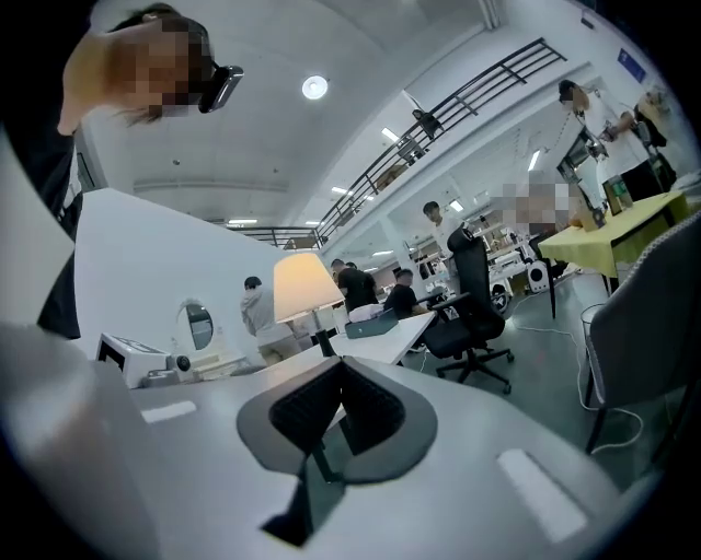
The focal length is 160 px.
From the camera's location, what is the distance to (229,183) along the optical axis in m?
4.554

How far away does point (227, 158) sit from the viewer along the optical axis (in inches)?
145.77

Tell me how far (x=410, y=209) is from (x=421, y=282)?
169.8 cm

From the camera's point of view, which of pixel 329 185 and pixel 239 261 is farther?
pixel 329 185

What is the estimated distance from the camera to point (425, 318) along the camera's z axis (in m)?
0.647

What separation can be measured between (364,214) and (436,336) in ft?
10.191

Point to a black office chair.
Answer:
[477,311]

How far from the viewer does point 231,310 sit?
6.225 feet

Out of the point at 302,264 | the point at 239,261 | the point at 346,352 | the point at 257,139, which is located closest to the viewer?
the point at 302,264

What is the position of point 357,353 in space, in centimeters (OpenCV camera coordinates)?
(3.9, 27.4, 55.2)

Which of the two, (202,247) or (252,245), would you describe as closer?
(202,247)

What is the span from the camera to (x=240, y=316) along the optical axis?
6.383 ft

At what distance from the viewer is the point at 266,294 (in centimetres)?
131.3

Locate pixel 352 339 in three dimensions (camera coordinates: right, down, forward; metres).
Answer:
(0.029, 0.323, 0.811)

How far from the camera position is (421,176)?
8.464ft

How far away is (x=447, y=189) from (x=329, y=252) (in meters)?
3.474

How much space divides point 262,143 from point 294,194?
2.170 metres

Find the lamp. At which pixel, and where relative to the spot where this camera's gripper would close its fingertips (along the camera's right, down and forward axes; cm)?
[307,296], offset (-8.7, -0.3, 28.7)

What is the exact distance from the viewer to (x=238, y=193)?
198.44 inches
